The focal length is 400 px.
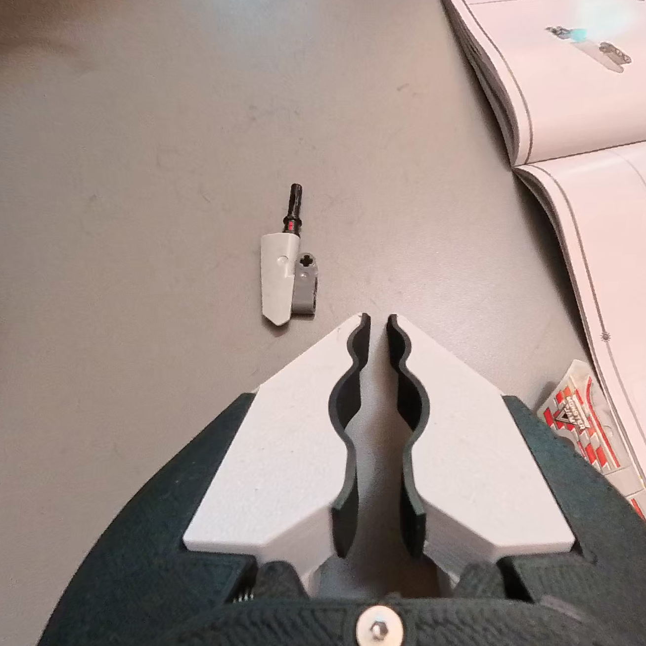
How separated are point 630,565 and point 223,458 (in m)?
0.07

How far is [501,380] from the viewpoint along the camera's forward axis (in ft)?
0.47

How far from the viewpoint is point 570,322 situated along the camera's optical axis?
14.7cm

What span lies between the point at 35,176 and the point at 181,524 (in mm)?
175

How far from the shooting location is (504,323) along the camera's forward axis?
0.15 meters

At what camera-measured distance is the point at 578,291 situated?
0.470 ft

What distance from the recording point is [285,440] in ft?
0.27

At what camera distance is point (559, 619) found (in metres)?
0.04

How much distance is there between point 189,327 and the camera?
16.0cm

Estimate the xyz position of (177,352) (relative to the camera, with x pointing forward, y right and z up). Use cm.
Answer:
(15.6, -5.2, -1.2)

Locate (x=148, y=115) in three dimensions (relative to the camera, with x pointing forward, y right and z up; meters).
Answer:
(0.195, -0.073, 0.088)

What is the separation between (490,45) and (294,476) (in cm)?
20.4

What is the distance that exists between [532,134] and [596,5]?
0.10m

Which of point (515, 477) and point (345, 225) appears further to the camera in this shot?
point (345, 225)

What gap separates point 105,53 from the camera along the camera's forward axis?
0.682 feet

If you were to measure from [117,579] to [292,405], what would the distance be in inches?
1.69

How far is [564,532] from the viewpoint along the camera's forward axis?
5.8cm

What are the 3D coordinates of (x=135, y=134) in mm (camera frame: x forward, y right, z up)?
(192, -77, 79)
